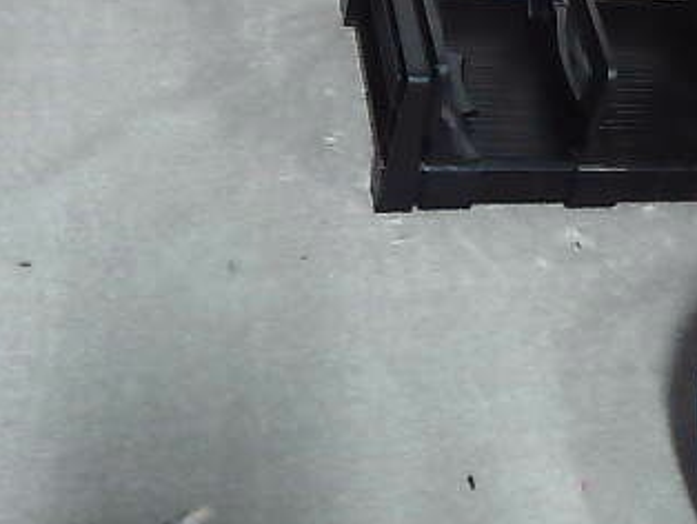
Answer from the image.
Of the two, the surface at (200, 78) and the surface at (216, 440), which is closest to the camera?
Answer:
the surface at (216, 440)
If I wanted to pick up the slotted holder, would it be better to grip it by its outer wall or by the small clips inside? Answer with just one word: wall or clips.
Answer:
Wall
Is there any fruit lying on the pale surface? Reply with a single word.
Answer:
No
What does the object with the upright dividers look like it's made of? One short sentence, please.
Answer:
It seems to be made of black plastic.
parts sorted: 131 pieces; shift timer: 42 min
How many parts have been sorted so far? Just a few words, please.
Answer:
131 pieces
